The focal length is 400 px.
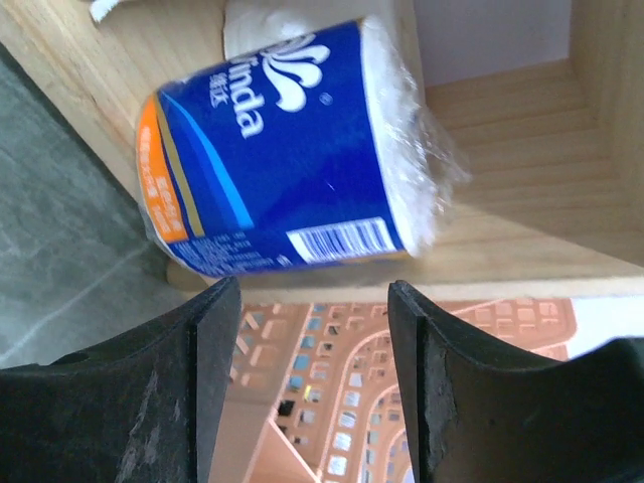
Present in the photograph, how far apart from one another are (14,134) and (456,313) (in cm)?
39.3

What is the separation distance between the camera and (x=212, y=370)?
108 mm

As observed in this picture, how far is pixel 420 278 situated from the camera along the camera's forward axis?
0.189 meters

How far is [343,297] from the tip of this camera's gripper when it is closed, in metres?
0.059

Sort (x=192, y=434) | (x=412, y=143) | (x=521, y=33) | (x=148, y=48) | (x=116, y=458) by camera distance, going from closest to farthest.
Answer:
(x=116, y=458) < (x=192, y=434) < (x=412, y=143) < (x=148, y=48) < (x=521, y=33)

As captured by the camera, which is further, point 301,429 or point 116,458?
point 301,429

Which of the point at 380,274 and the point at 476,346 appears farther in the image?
the point at 380,274

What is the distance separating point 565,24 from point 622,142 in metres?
0.139

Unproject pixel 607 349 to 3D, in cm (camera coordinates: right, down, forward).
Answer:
(2.9, 1.2, 4.1)

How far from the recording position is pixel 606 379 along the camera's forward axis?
4.2cm

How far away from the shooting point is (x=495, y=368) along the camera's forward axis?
0.062 meters

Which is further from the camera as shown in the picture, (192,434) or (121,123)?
(121,123)

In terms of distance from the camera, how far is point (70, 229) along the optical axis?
0.685 feet

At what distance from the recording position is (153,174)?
6.31 inches

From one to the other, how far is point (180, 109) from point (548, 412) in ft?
0.522

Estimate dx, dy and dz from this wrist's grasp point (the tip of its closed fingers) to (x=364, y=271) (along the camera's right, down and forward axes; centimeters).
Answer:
(2.1, 0.0, 5.4)

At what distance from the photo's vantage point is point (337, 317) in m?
0.366

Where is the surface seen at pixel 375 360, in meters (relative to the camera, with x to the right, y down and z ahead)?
(0.048, 0.128, 0.413)

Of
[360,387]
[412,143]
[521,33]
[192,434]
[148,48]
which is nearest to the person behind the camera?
[192,434]

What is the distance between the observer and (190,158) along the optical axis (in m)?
0.154

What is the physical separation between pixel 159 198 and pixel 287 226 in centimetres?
5.5

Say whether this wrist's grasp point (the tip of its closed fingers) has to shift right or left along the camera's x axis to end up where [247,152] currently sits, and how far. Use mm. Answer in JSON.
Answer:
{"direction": "left", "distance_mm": 27}

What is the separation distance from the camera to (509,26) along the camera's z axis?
0.282 metres

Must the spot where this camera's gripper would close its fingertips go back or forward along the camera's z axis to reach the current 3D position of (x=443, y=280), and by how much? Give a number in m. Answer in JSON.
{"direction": "forward", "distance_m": 0.035}

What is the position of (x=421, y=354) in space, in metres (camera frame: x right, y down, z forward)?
(0.024, 0.030, 0.102)

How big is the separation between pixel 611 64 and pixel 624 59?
0.017m

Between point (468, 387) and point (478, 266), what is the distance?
12.2 cm
